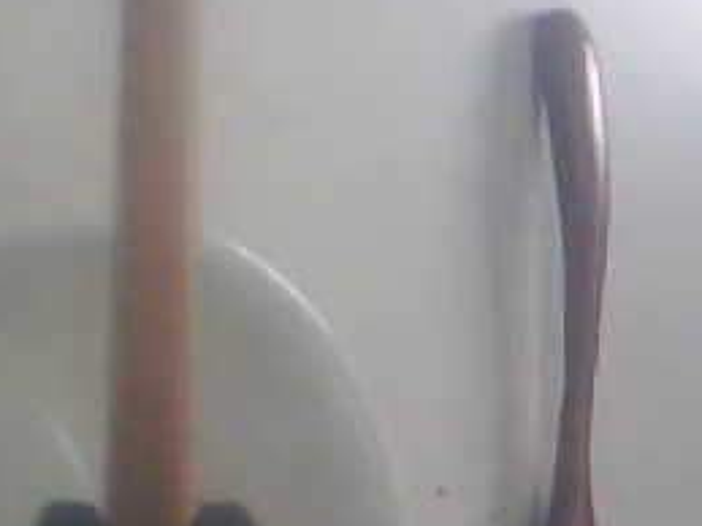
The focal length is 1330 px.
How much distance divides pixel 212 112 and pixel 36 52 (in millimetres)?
40

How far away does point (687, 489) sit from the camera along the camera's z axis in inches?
14.98

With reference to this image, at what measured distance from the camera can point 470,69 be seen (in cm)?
30.5

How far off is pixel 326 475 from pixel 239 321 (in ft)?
0.13

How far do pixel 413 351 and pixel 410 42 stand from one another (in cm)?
6.6

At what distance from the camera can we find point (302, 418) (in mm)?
264

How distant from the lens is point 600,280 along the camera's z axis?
32.4 centimetres

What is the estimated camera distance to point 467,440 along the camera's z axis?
1.009ft

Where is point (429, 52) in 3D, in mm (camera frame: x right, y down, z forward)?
(17, -45, 294)

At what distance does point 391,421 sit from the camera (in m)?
0.29

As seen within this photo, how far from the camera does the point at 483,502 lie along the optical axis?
1.025 ft

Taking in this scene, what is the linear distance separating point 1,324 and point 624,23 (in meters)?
0.20

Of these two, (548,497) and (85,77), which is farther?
(548,497)

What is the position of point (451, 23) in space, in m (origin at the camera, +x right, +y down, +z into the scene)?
(0.021, -0.053, 0.300)

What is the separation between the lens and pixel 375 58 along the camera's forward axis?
0.922 ft

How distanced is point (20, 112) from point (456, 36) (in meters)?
0.12

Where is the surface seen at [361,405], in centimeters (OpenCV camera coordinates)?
(0.2, 3.0, 28.1)

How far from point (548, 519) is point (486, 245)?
6.9 centimetres

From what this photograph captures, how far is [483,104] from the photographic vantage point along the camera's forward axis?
309 millimetres
